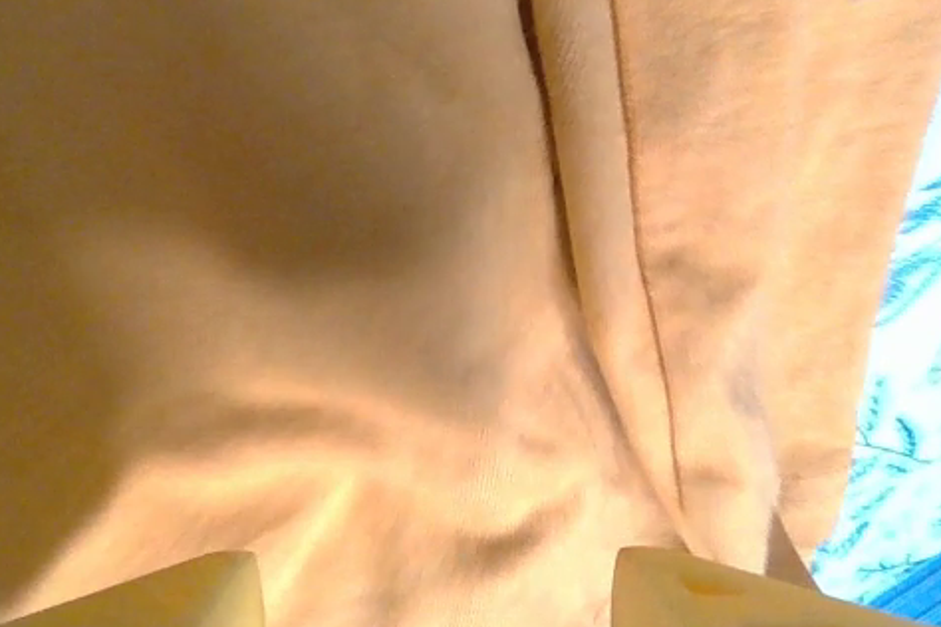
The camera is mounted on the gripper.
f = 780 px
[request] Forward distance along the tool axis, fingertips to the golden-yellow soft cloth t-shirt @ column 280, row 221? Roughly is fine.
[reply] 2cm forward.
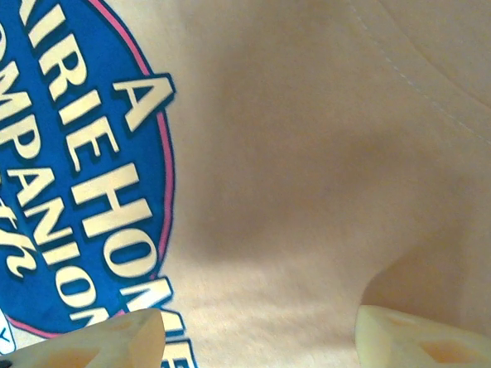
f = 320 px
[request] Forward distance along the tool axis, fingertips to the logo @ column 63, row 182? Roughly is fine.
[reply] 5cm forward.
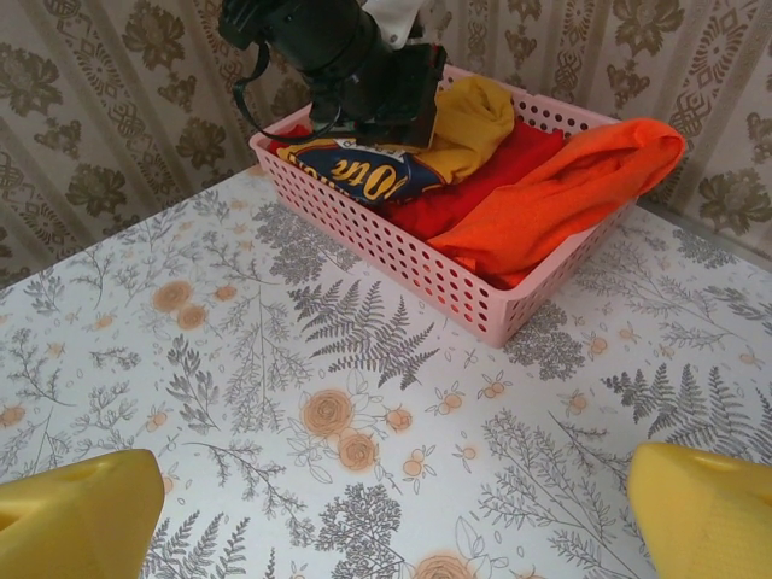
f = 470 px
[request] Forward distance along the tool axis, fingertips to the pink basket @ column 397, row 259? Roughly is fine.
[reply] 32cm forward.
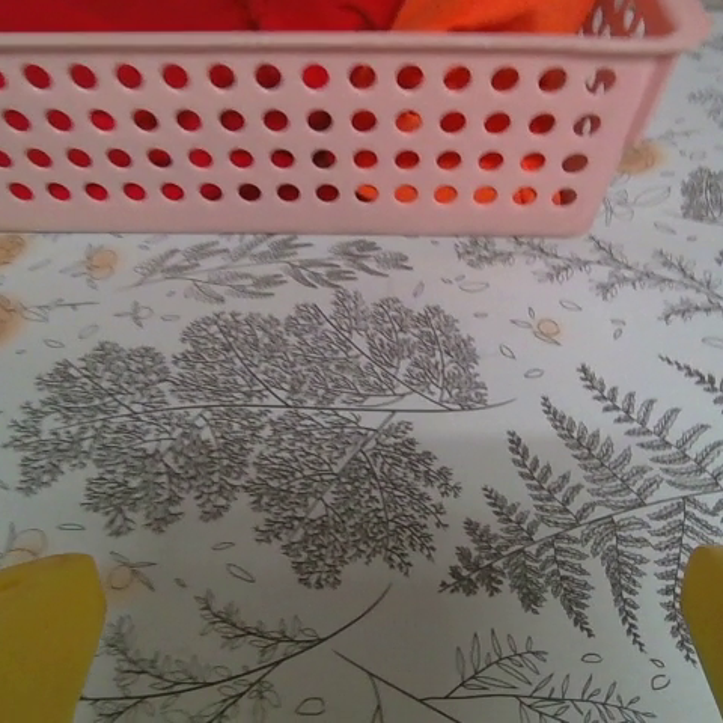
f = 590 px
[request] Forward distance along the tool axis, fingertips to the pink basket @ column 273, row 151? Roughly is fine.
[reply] 15cm forward.
